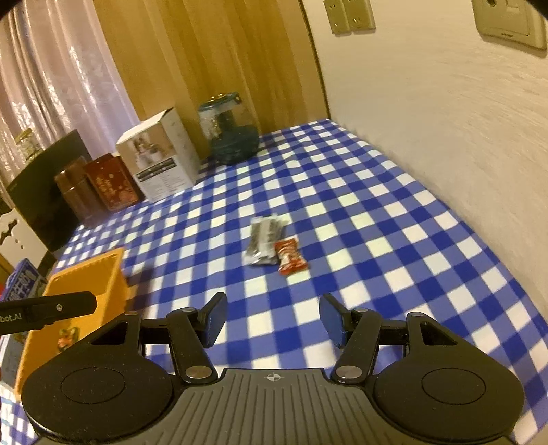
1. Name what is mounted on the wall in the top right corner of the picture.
A beige electrical switch or socket plate
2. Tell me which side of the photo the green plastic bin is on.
The bin is yellow-orange, not green; it's on the left.
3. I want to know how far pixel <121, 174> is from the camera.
56.3 centimeters
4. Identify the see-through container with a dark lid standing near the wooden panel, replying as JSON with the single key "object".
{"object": "jar"}
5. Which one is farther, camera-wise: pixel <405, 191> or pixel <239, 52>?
pixel <239, 52>
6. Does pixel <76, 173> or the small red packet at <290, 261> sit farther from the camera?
pixel <76, 173>
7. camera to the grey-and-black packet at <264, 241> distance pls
34.1 centimeters
